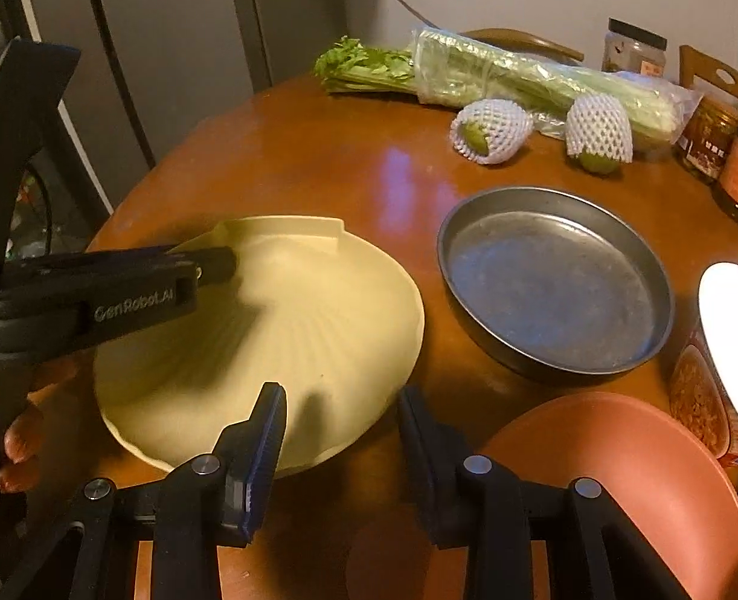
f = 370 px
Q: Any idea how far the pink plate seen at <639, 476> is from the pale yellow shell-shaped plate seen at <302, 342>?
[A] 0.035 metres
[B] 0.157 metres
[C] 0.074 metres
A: B
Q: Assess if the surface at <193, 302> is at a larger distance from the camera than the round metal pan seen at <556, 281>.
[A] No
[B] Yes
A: A
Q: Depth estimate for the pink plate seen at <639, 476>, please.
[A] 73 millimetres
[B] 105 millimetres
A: B
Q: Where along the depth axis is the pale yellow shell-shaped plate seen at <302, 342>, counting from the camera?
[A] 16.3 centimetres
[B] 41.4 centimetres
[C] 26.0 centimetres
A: A
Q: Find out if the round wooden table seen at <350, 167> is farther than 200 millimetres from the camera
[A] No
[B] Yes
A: B
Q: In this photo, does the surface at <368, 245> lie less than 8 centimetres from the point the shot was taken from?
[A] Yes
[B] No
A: B
